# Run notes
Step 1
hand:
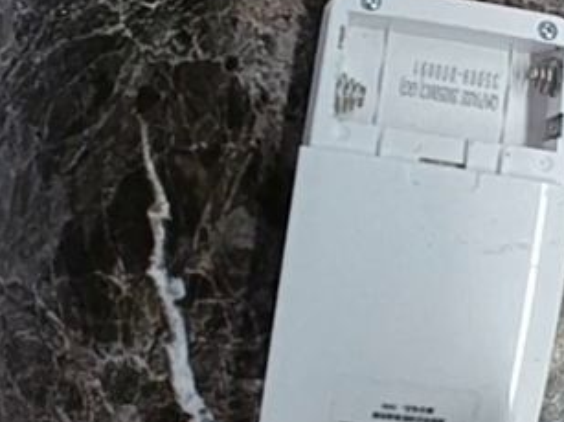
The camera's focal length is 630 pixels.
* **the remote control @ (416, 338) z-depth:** 0.115m
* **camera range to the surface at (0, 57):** 0.143m
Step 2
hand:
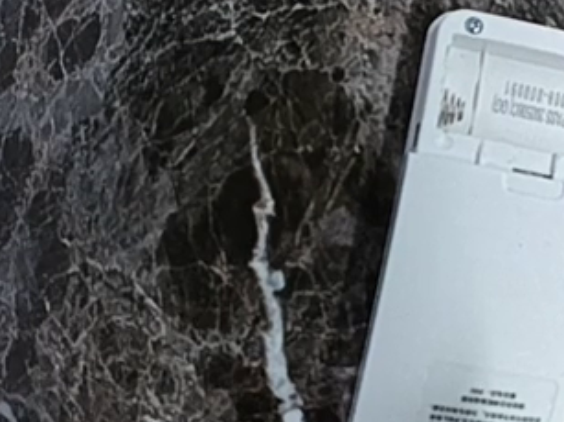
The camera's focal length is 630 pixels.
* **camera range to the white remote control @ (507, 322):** 0.124m
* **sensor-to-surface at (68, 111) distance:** 0.157m
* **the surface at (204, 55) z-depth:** 0.152m
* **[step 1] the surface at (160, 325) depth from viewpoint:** 0.138m
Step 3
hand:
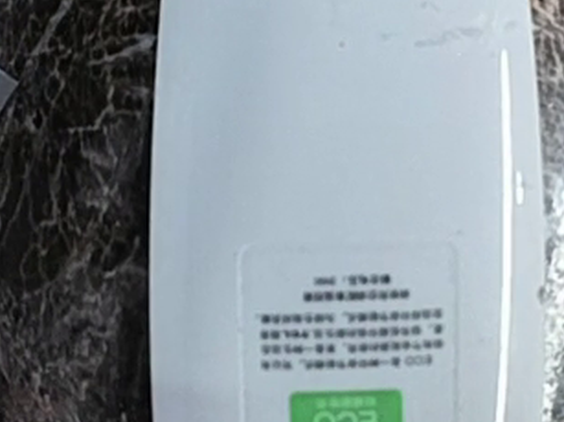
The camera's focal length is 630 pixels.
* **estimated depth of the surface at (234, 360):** 0.083m
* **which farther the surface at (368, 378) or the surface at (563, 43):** The surface at (563, 43)
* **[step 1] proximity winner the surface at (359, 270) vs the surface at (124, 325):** The surface at (359, 270)
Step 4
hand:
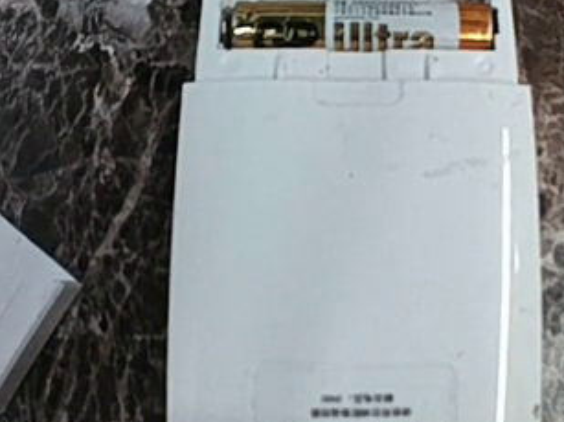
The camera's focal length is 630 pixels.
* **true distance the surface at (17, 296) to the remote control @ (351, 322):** 0.063m
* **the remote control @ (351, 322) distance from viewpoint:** 0.086m
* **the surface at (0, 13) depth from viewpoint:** 0.121m
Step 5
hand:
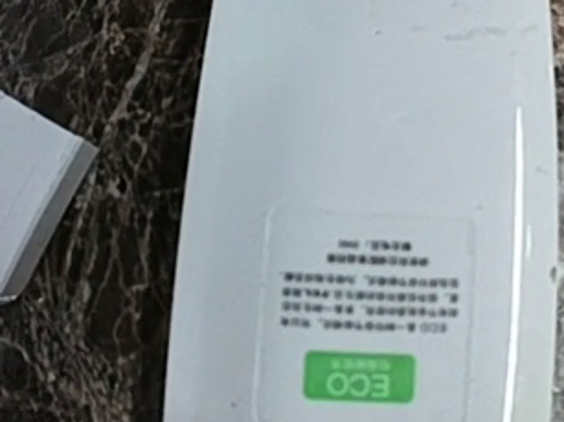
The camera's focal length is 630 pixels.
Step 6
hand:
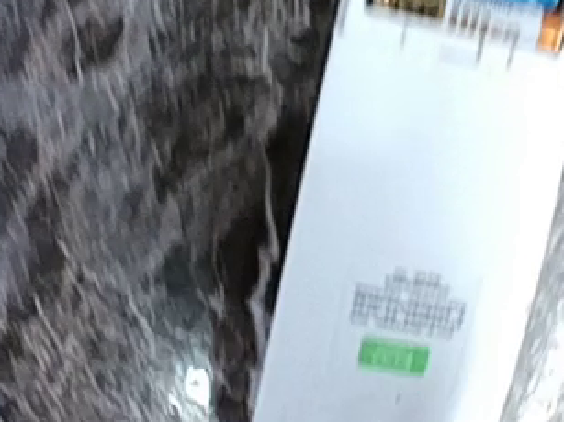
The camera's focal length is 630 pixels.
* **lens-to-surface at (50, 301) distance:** 0.156m
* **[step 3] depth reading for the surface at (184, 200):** 0.085m
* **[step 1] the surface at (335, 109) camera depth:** 0.121m
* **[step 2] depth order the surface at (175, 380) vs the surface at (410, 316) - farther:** The surface at (175, 380)
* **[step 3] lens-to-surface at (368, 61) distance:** 0.085m
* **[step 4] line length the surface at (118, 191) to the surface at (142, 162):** 0.007m
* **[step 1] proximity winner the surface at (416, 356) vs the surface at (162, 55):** The surface at (416, 356)
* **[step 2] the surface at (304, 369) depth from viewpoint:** 0.147m
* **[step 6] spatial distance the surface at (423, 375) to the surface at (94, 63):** 0.107m
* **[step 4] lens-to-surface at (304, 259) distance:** 0.089m
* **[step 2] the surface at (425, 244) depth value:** 0.127m
